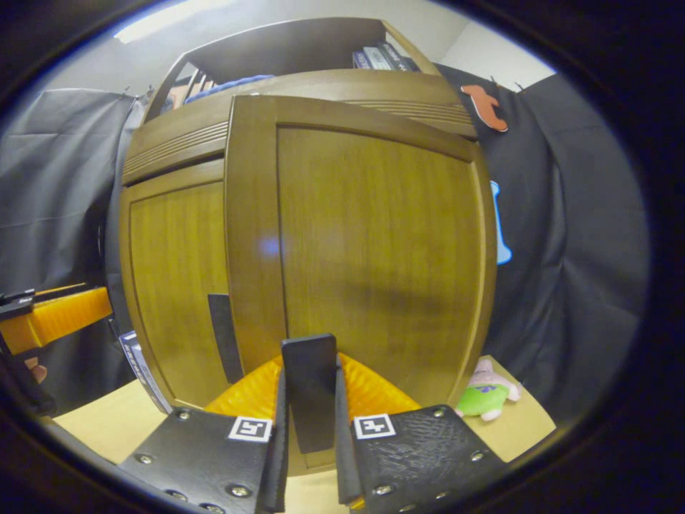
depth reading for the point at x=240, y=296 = 13.6 centimetres
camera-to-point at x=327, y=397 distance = 11.3 centimetres
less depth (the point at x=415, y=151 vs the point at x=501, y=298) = the point at x=415, y=151
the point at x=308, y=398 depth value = 10.9 centimetres
